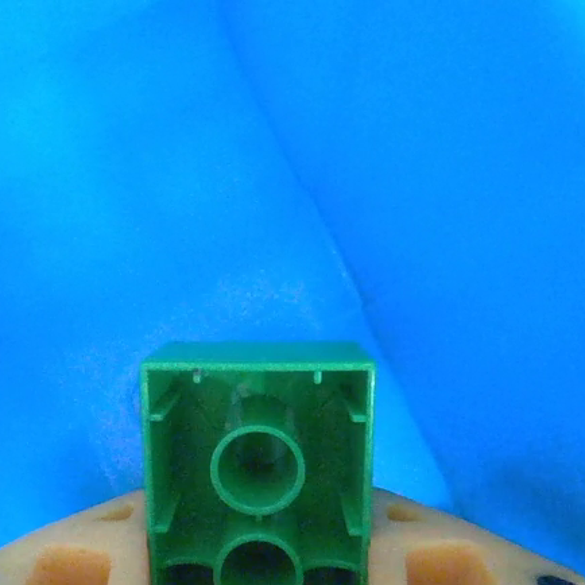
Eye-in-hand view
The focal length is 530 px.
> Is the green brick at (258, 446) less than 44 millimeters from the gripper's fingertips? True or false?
True.
